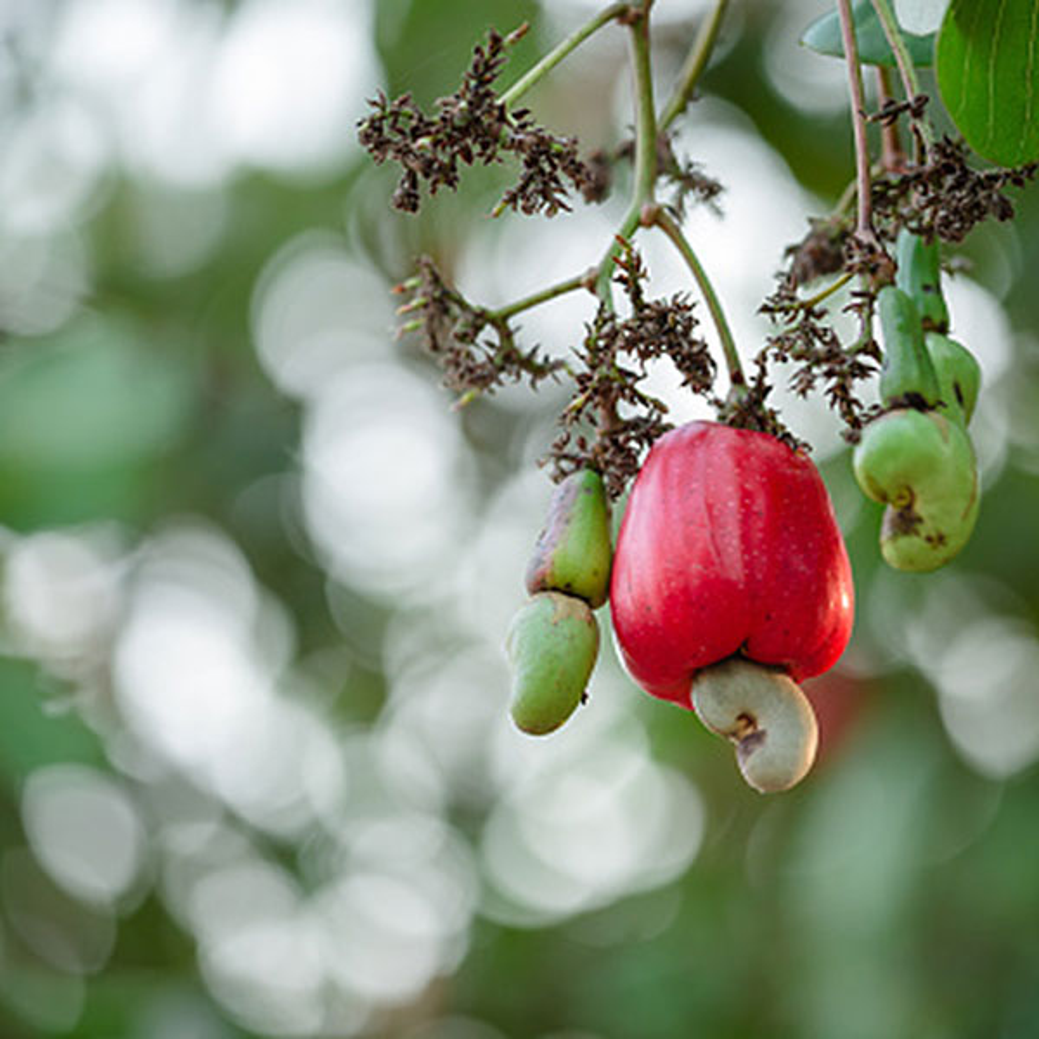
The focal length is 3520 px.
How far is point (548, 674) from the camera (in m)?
0.760
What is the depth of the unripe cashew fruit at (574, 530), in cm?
78.8
